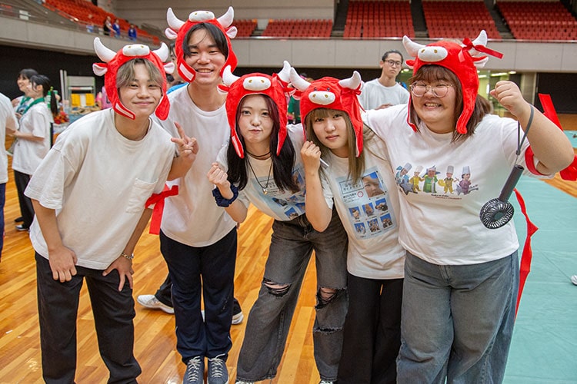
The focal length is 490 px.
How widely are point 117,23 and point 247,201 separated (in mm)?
16870

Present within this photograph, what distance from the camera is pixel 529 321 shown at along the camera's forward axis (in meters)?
3.23

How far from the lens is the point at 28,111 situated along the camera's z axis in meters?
4.91

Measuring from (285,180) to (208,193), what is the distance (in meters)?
0.48

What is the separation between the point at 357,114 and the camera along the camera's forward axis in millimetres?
2129

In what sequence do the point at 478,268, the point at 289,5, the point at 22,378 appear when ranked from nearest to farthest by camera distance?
the point at 478,268 → the point at 22,378 → the point at 289,5

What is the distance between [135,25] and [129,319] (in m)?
19.3

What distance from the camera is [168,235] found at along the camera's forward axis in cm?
258

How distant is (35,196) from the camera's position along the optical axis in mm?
2012

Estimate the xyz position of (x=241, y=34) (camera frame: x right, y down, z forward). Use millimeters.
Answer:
(-1738, -5779, 17828)

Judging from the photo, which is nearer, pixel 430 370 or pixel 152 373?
pixel 430 370

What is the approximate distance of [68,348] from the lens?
7.30 feet

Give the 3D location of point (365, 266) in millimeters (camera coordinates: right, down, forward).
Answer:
(353, 342, 2215)

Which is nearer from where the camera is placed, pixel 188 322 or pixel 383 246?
pixel 383 246

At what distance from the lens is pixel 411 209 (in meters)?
1.97

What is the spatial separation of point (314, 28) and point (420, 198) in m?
17.2

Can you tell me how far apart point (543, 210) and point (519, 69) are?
11.9m

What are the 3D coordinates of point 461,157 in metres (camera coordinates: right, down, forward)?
(0.64, -0.13, 1.81)

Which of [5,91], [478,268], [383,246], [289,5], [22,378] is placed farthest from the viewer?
[289,5]

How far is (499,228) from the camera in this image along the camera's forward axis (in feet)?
6.12

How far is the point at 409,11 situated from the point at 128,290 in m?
19.5

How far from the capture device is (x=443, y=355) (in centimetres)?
196

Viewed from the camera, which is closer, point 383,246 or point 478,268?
point 478,268
